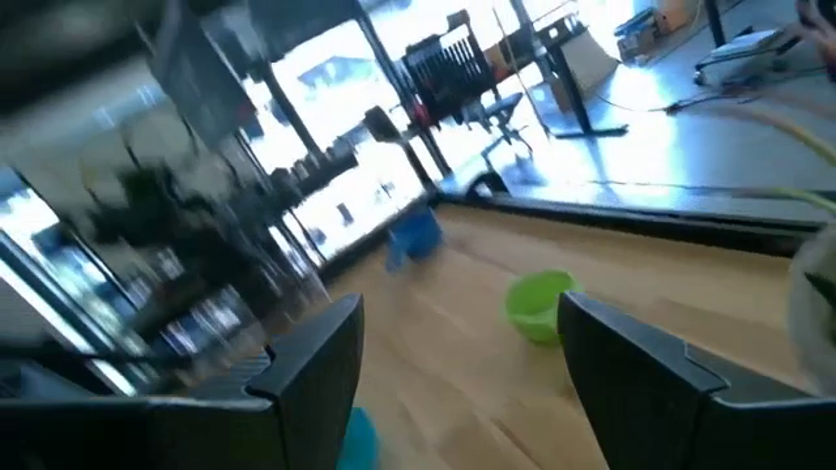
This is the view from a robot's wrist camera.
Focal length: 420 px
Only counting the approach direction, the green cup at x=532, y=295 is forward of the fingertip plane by 0.249 m.
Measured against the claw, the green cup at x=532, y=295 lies right.
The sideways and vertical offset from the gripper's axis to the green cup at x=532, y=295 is 0.086 m to the right and 0.131 m down.
